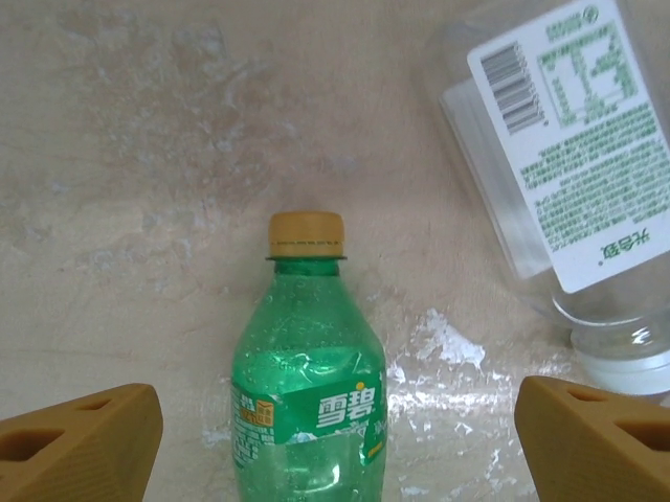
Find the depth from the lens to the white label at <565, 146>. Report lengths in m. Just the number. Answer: 0.139
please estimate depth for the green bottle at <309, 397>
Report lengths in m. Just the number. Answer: 0.137
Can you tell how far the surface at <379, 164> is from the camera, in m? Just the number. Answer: 0.182
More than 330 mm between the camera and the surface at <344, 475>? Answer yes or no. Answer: No.
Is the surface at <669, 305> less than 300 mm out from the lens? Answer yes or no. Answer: Yes.
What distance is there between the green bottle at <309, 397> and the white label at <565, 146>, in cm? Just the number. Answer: 12.3
